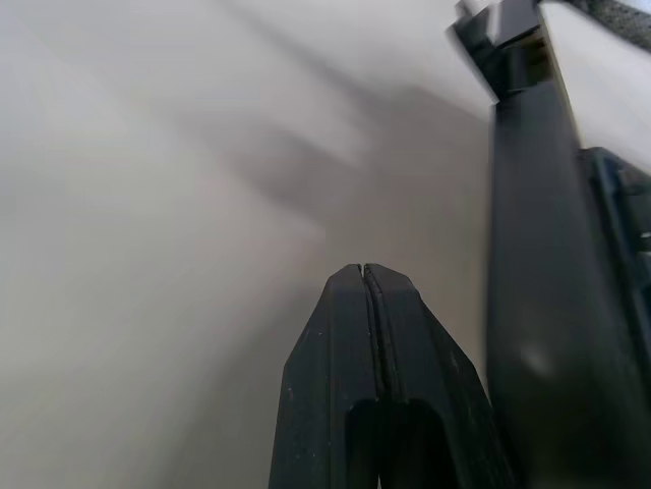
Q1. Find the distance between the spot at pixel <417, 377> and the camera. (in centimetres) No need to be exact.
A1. About 6 cm

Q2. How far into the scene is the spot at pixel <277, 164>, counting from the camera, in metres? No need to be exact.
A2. About 0.14 m

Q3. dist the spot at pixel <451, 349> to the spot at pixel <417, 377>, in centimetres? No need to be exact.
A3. About 1 cm

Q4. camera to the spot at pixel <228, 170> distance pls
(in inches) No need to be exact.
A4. About 5 in

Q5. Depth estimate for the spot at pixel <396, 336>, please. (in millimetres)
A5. About 66 mm

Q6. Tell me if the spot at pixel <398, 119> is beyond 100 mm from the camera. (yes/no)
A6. Yes

